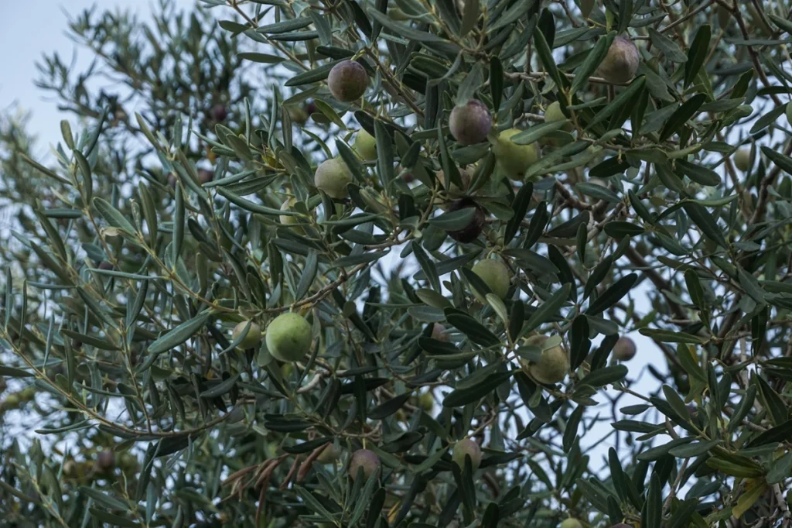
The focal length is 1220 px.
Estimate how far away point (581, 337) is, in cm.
57.4
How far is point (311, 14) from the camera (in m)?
0.613
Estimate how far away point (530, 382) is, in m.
0.591
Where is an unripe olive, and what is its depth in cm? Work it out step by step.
Location: (514, 155)
Opposite edges: (500, 133), (524, 176)
Span in pixels = √((524 − 500)² + (176 − 133)²) = 49 px
Real span ≈ 2.3 cm
Distance = focal length × real span ÷ span in pixels = 1220 × 2.3 ÷ 49 = 57.3 cm
